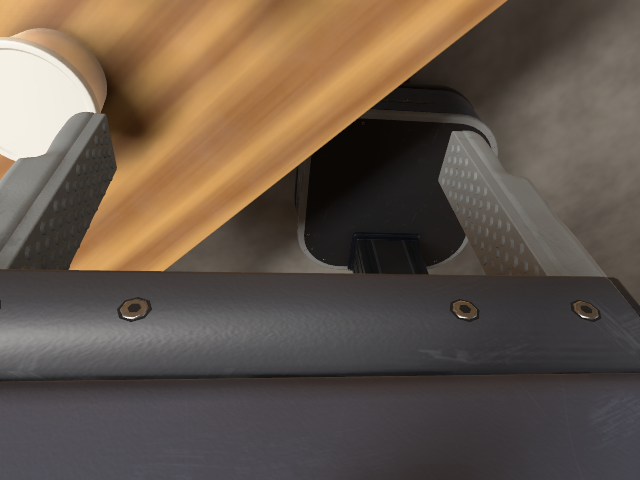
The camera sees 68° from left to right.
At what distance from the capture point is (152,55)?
0.42 metres

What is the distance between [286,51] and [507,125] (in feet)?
3.71

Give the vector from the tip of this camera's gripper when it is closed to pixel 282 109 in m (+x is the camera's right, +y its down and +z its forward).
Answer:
(-0.025, -0.096, 0.304)

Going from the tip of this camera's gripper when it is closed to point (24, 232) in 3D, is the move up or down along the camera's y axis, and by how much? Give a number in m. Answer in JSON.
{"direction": "down", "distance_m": 0.029}

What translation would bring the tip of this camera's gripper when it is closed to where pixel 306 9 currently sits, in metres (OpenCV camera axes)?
(0.000, -0.167, 0.249)

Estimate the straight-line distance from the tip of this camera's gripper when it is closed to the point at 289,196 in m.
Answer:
1.33

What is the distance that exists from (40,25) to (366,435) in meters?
0.47

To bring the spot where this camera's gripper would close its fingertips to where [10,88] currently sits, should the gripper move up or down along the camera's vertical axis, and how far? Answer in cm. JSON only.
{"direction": "up", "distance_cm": 8.5}

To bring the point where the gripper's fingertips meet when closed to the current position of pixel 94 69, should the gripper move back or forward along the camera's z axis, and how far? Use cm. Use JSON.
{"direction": "forward", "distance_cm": 24.6}

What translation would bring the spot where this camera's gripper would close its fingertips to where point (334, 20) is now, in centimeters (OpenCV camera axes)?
(2.4, -16.1, 25.7)

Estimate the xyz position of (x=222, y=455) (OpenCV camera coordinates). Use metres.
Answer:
(-0.011, 0.024, 0.054)

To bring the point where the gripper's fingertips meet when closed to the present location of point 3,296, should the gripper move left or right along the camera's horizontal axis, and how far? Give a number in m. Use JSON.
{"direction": "left", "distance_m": 0.034}

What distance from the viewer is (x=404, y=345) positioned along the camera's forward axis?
2.73 inches

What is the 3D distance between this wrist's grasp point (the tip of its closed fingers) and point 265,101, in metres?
0.32

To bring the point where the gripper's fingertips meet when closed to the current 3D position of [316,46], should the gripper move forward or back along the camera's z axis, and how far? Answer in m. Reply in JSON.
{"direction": "forward", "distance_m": 0.269}

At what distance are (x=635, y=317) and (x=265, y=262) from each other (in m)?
1.59

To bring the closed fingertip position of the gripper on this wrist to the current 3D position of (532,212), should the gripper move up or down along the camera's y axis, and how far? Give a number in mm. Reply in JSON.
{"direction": "down", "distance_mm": 23}

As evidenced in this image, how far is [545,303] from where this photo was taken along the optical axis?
79 millimetres

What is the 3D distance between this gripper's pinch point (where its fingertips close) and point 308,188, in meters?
1.02

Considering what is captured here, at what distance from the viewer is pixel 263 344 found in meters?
0.07
